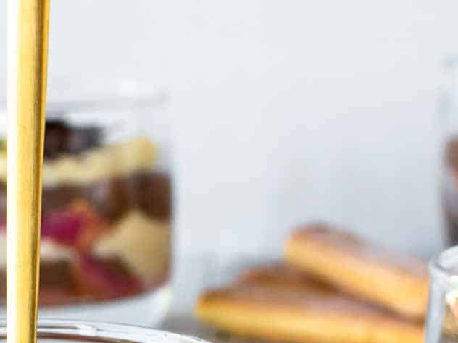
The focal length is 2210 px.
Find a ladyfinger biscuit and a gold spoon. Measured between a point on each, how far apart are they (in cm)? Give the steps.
Ladyfinger biscuit: at (307, 315), depth ~ 88.3 cm
Gold spoon: at (27, 139), depth ~ 38.6 cm
Gap in the image plane ~ 11.3 cm
Depth gap = 88.3 - 38.6 = 49.7 cm
Straight-line distance = sqrt(gap in the image plane**2 + depth gap**2) = sqrt(11.3**2 + 49.7**2) = 51.0 cm
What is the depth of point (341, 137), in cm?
109.0
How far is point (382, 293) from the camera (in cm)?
87.2
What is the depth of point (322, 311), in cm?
88.2
